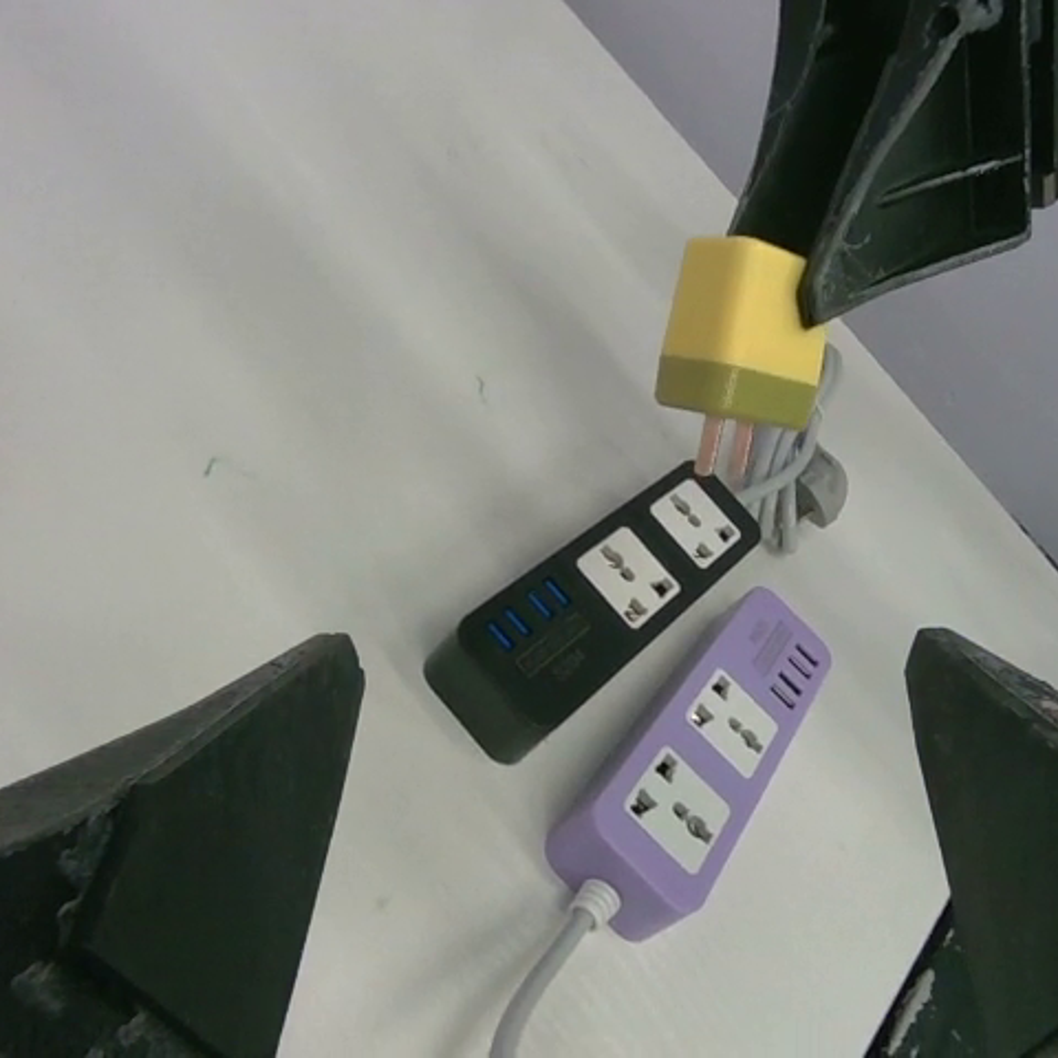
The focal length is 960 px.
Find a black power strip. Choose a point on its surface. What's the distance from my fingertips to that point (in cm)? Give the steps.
Where the fingertips would meet: pixel (632, 652), depth ~ 14.9 cm
Black power strip: pixel (543, 644), depth ~ 32.7 cm
Forward = object depth - fingertip depth = 32.7 - 14.9 = 17.8 cm
Right of the fingertips ~ -3.3 cm
Down from the fingertips ~ 2.0 cm
Distance = sqrt(forward**2 + right**2 + down**2) = sqrt(17.8**2 + (-3.3)**2 + 2.0**2) = 18.2 cm
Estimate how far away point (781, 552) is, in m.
0.497
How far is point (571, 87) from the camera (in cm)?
67.7
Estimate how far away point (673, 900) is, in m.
0.300
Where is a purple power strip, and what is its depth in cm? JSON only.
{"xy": [653, 827], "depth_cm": 31.1}
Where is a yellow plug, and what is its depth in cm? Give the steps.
Position in the image: (743, 358)
Edge pixels: (665, 345), (819, 372)
Apparent size = sqrt((819 - 665)**2 + (372 - 345)**2) = 156 px
Actual size ~ 4.2 cm
Depth = focal length * actual size / apparent size = 960 * 4.2 / 156 = 25.8 cm
